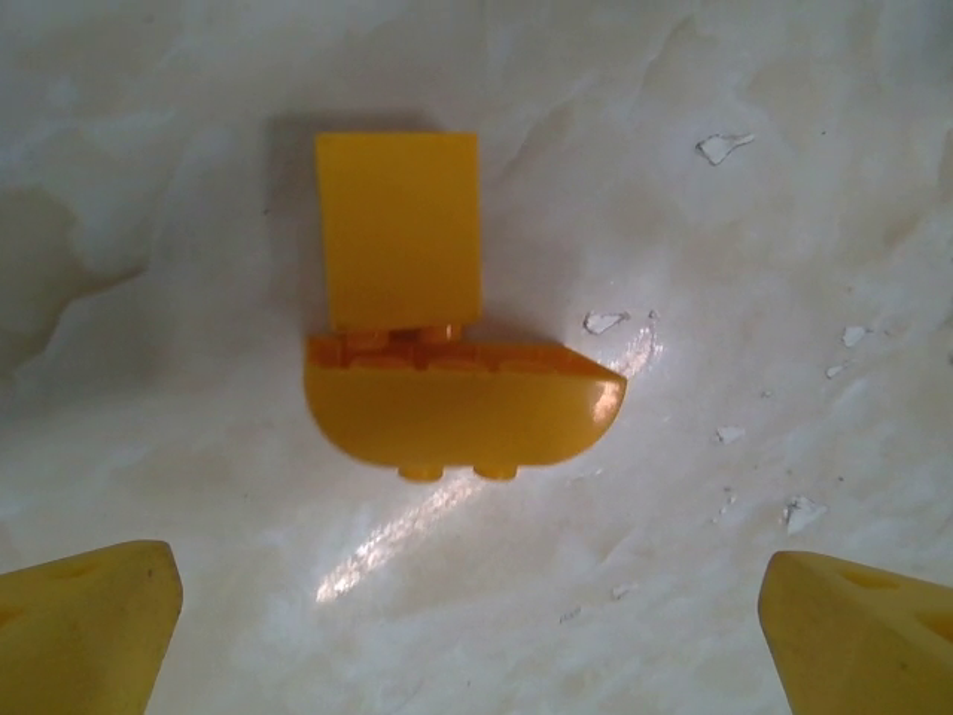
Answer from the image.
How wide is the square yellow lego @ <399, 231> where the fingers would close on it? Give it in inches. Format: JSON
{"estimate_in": 1.2}
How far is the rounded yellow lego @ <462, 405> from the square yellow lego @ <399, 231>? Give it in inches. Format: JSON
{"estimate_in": 1.4}
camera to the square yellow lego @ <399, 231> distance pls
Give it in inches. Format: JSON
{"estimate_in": 4.6}
